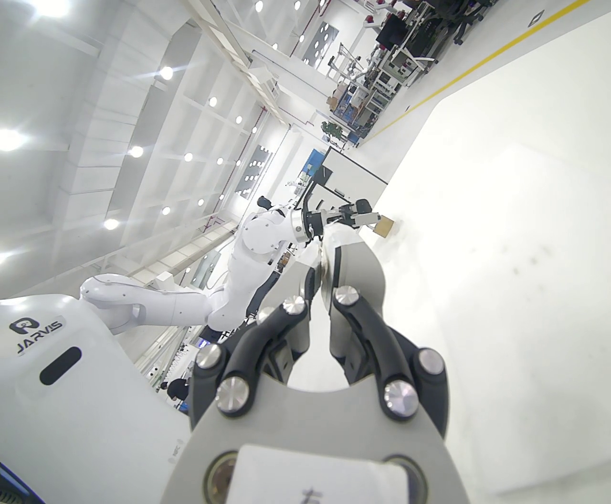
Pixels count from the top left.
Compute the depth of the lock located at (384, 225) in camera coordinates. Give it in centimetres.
52.3cm.
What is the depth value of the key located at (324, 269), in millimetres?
118mm.
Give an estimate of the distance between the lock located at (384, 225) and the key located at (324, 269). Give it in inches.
17.2in.
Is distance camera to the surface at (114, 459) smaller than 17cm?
No.
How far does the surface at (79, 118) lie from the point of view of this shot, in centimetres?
251.0cm.
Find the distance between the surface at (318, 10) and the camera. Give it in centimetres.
523.9cm.
